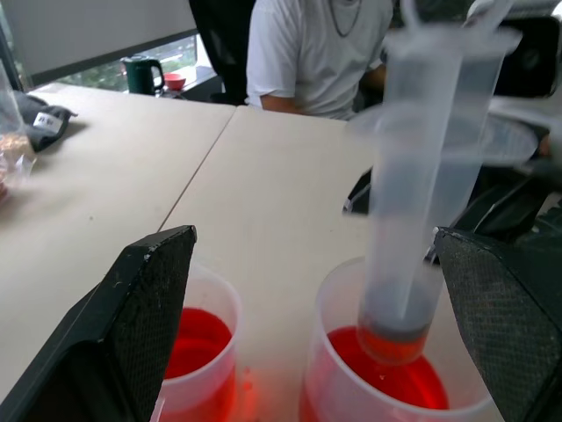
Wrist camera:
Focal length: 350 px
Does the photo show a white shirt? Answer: yes
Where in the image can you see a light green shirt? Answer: I can't tell, because I don't see any light green shirt.
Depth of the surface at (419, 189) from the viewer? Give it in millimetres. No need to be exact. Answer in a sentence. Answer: Its depth is about 113 mm.
